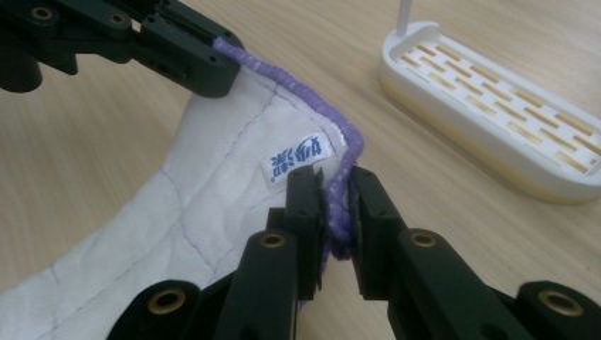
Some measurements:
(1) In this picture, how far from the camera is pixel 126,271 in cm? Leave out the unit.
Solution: 18
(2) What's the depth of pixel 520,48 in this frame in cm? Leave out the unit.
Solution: 25
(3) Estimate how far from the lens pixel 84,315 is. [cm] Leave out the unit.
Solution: 17
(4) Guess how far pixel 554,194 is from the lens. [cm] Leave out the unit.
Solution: 17
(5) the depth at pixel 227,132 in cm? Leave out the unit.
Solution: 15
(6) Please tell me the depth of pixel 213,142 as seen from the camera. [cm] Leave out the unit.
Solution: 15
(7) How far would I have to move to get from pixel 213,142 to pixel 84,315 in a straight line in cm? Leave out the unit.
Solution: 12
